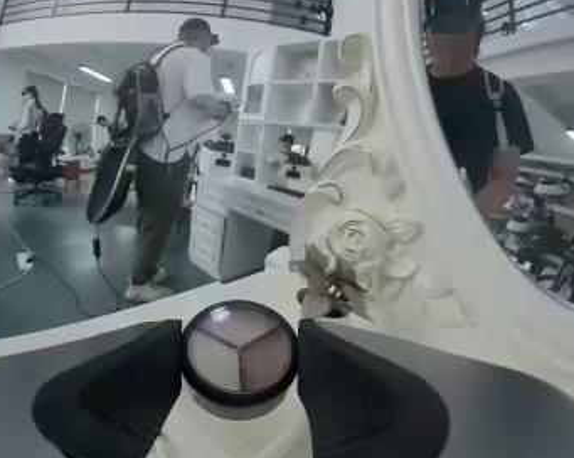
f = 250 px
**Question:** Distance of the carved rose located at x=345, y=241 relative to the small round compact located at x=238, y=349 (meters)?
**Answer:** 0.192 m

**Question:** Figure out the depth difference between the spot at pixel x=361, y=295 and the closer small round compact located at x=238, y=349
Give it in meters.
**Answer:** 0.124 m

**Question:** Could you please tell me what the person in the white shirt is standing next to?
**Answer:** The person in the white shirt is standing next to a white desk with shelves and drawers.

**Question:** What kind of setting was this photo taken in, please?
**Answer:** It was taken indoors, in a large, bright room with white furniture and a railing overhead.

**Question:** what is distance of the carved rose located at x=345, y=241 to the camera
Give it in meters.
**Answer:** 0.274 m

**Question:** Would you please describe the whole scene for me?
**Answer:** A gripper's dark jaws hold a round item with three sections in front of an ornate cream mirror frame carved with scrolls and flowers. Behind it, a person wearing a cap and a backpack stands by white furniture, with other people and an office chair further back. The mirror shows a person in a dark top.

